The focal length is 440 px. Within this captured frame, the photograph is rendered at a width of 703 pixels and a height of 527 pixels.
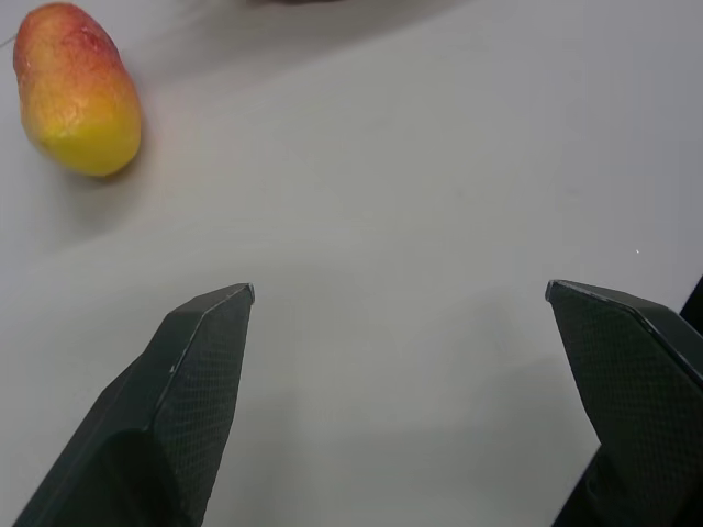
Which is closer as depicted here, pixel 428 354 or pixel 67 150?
pixel 428 354

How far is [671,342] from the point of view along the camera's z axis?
0.064 m

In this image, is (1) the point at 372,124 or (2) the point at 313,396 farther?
(1) the point at 372,124

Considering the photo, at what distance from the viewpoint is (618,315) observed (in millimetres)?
74

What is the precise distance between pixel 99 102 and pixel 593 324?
0.195 m

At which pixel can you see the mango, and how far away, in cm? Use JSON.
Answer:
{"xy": [76, 89], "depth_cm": 17.5}

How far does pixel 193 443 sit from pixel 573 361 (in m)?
0.074

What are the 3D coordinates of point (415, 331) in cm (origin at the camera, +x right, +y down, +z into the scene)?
(1.9, 1.9, 12.5)

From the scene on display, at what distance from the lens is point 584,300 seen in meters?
0.086

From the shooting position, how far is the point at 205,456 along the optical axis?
70 mm

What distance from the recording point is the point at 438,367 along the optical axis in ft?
0.381

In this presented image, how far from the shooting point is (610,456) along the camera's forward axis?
76 mm

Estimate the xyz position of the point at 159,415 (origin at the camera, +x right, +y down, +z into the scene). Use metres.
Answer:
(-0.025, 0.020, 0.058)

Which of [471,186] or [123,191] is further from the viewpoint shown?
[123,191]

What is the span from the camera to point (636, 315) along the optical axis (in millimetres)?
71

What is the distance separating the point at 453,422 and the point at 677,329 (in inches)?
2.16

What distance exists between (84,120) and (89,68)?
1.03 inches

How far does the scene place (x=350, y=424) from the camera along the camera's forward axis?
0.112 metres
